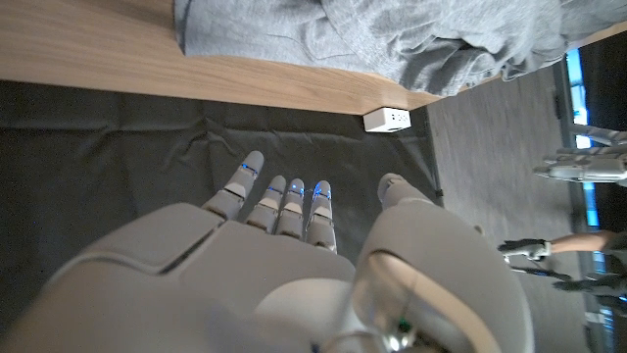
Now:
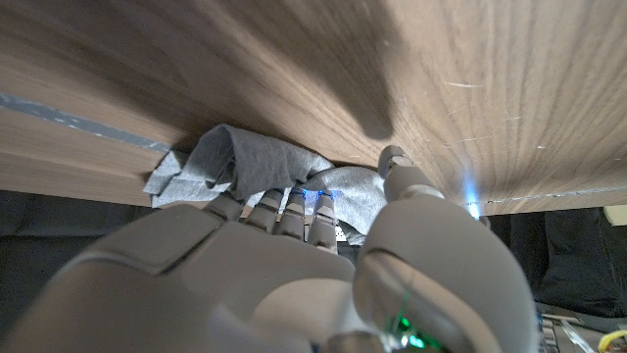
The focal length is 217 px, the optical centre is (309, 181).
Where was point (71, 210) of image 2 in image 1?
[150, 104]
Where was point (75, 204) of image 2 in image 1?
[152, 98]
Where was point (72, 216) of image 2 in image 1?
[154, 109]
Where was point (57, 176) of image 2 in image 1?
[121, 25]
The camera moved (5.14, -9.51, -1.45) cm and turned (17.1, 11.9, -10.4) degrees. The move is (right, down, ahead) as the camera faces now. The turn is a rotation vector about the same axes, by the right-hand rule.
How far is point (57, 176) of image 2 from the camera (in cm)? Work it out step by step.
Same point in image 1: (121, 25)
Lens distortion: small, but non-square pixels can throw off triangulation
Depth by eye ~ 20.0 cm
